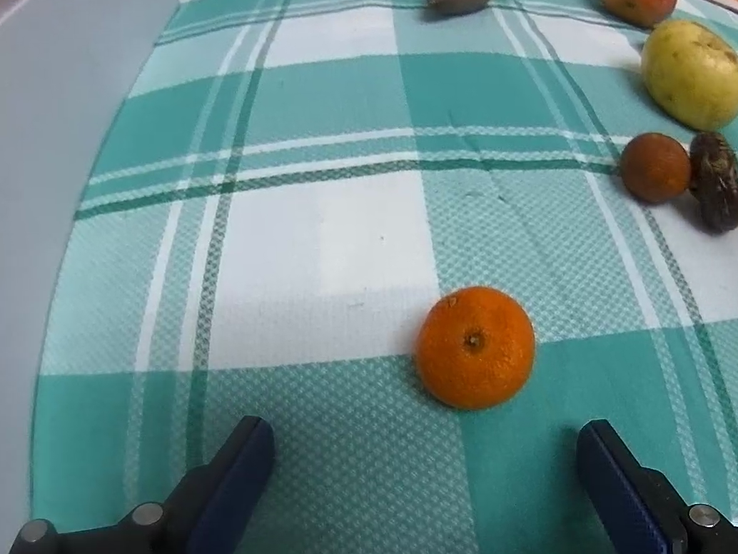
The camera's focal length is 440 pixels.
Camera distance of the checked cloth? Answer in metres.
About 0.171 m
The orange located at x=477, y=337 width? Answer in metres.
About 0.031 m
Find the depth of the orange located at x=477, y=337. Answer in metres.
About 0.110 m
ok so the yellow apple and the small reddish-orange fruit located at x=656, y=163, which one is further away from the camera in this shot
The yellow apple
